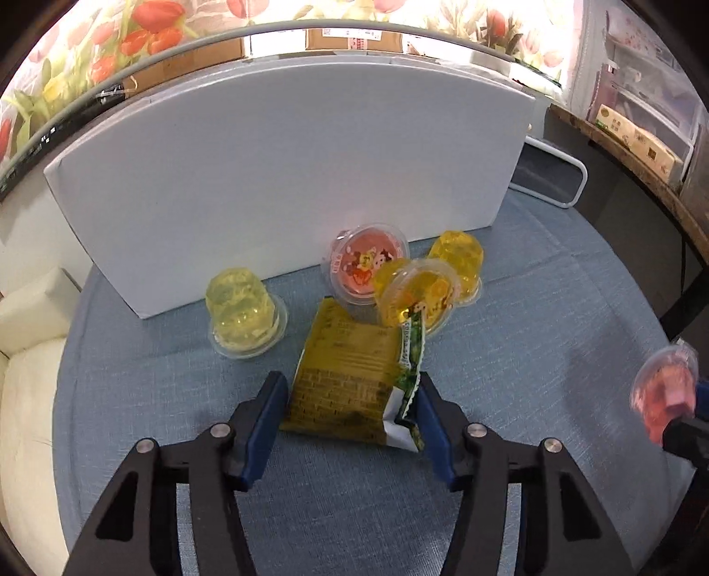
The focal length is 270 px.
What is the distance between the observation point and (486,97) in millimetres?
105

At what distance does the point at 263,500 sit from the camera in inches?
3.66

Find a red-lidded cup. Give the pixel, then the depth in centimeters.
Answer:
(366, 259), 13.9 centimeters

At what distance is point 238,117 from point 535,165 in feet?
0.978

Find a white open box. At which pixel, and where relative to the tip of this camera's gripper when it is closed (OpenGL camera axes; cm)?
[284,177], offset (-3.1, 9.5, 1.5)

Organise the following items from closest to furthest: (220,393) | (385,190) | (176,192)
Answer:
(176,192) → (220,393) → (385,190)

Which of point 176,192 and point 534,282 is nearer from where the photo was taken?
point 176,192

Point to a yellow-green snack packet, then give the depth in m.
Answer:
[350, 377], 0.108 m

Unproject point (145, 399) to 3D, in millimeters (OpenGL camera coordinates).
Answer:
(-114, -52, -114)

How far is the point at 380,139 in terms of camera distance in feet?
0.378

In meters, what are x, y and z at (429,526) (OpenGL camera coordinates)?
(0.035, -0.096, -0.087)

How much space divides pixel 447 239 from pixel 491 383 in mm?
84

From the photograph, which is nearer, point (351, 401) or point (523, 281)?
point (351, 401)

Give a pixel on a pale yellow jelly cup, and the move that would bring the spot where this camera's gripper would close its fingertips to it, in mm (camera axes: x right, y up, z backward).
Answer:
(242, 308), offset (-53, 34, 3)

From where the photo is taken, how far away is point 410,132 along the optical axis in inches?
4.56

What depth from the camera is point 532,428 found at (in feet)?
0.364

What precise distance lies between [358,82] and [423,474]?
174mm

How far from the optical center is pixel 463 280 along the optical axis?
14.7 cm

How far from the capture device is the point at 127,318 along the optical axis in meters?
0.144

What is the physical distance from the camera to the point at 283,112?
89 millimetres

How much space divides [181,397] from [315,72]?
164mm
